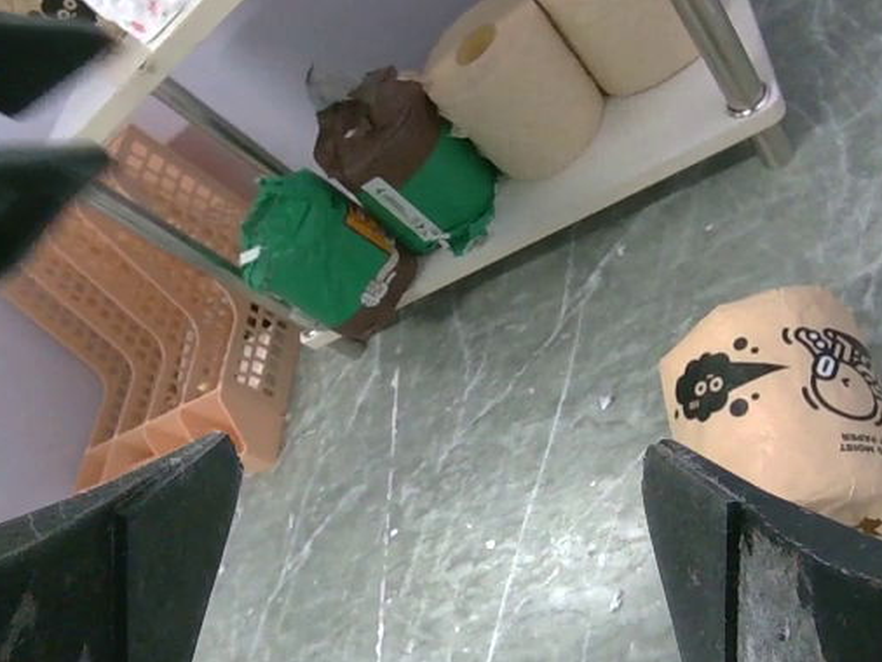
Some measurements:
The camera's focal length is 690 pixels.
The longest side of the kraft-paper-wrapped roll at (506,79) is approximately 151 millimeters.
The kraft-paper-wrapped roll at (506,79) and the silver shelf leg at (706,27) sit about 149 millimeters from each other.
For the kraft-paper-wrapped roll at (506,79), the width is 103 millimeters.
The camera's distance to the silver shelf leg at (706,27) comes out to 421 millimeters.
